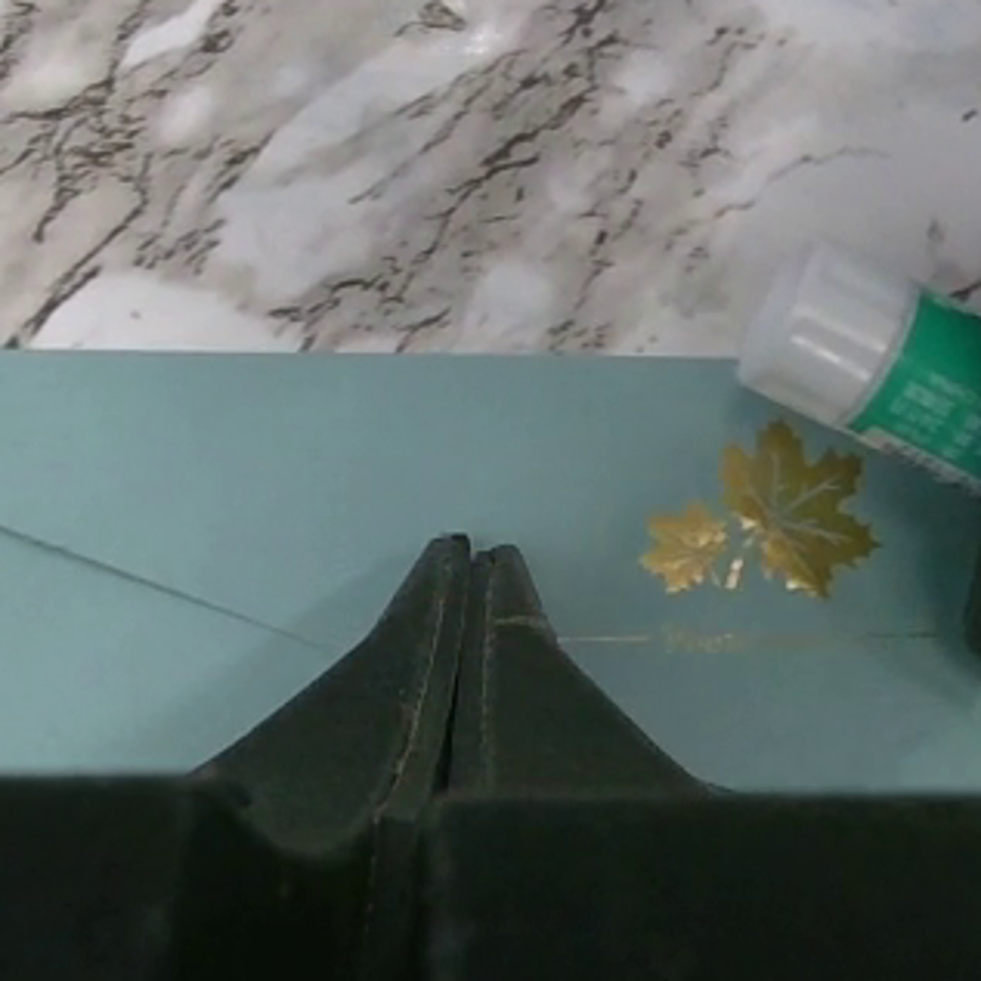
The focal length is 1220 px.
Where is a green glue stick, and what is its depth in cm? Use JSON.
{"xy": [846, 345], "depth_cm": 13.1}
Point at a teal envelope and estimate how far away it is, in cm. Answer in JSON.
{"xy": [125, 546], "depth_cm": 15.0}
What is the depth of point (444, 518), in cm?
15.7
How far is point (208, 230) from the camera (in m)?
0.166
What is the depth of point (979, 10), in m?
0.194
